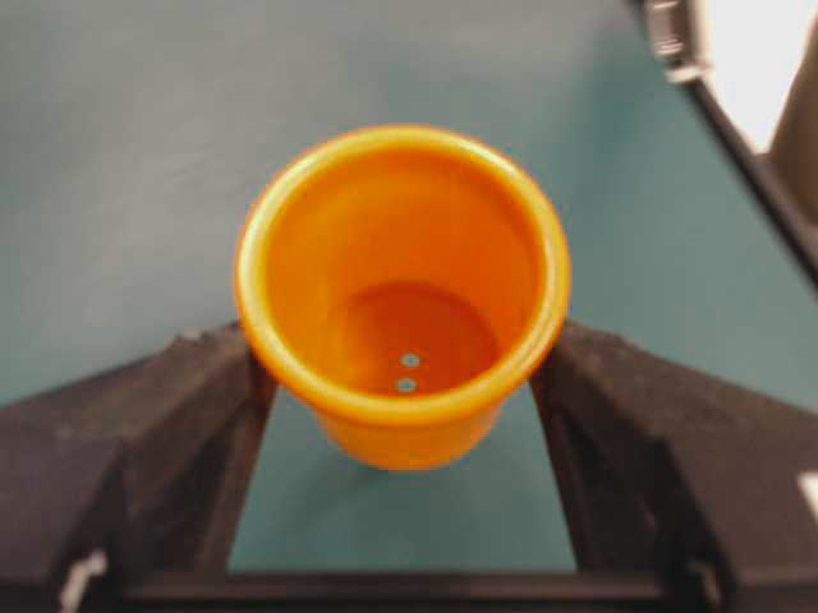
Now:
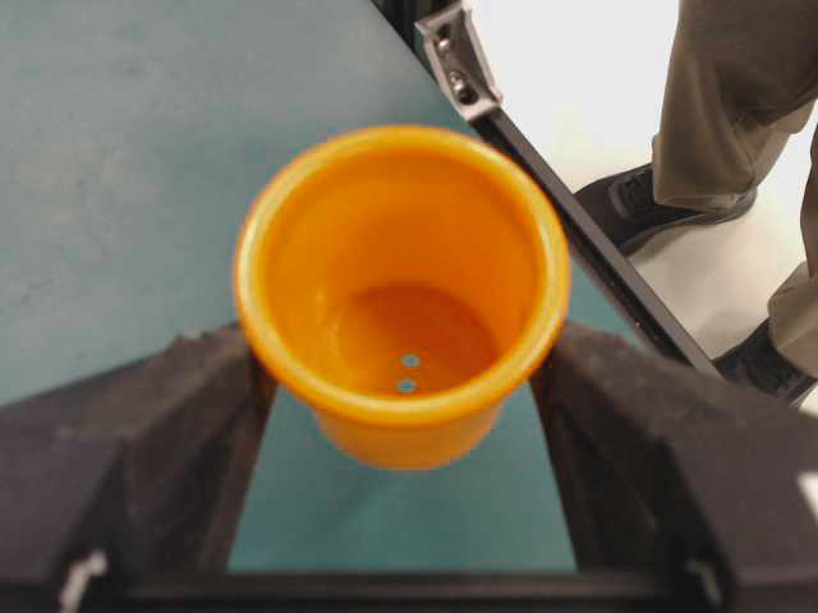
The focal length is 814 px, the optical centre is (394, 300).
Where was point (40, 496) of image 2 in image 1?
on the gripper
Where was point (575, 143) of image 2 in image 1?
hidden
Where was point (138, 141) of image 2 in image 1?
[356, 60]
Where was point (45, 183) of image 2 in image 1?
[265, 87]
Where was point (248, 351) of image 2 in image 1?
on the gripper
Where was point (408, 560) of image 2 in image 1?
hidden
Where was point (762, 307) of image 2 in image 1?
out of view
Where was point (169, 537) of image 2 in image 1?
on the gripper
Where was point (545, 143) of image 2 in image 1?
hidden
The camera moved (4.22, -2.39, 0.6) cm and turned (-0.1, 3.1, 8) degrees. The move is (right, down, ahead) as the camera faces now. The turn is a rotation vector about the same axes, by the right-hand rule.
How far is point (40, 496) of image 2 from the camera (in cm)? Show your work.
In image 1: it moves with the camera, so can't triangulate
Depth by eye ≈ 9.0 cm
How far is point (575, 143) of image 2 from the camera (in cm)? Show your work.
In image 1: hidden, so can't triangulate
Depth by eye ≈ 126.6 cm
